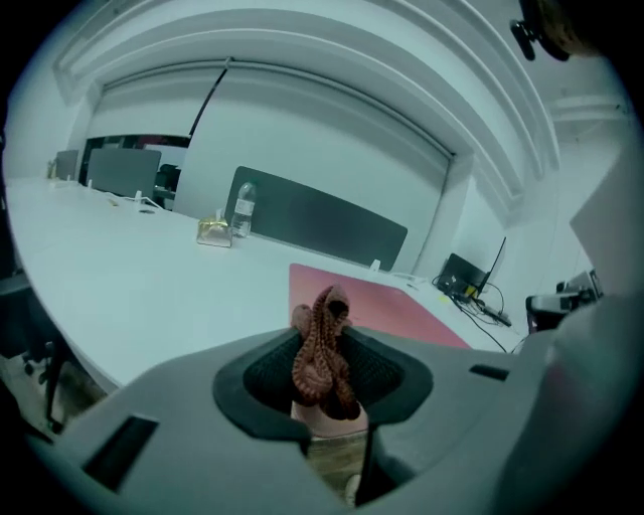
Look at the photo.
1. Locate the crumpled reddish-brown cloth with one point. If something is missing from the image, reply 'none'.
column 320, row 353
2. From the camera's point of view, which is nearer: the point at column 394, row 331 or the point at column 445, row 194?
point at column 394, row 331
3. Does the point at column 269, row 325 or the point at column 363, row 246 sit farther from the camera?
point at column 363, row 246
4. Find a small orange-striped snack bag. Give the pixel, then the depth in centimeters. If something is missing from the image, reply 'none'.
none
